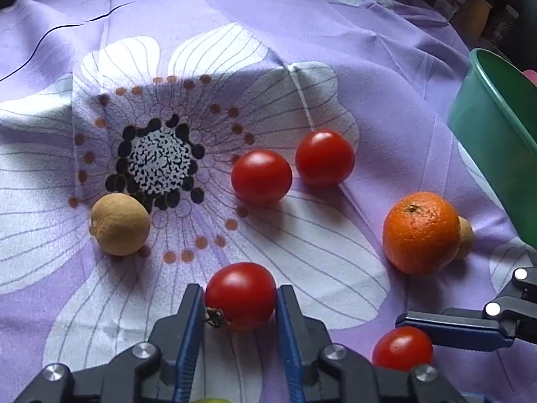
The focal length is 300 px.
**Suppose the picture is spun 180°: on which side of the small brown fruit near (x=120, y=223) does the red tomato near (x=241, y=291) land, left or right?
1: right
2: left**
2

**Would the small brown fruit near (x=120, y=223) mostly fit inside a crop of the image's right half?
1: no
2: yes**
1

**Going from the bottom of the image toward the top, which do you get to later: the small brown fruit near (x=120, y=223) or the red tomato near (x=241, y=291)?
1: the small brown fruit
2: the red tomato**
1

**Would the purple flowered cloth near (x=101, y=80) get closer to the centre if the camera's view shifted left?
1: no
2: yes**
2

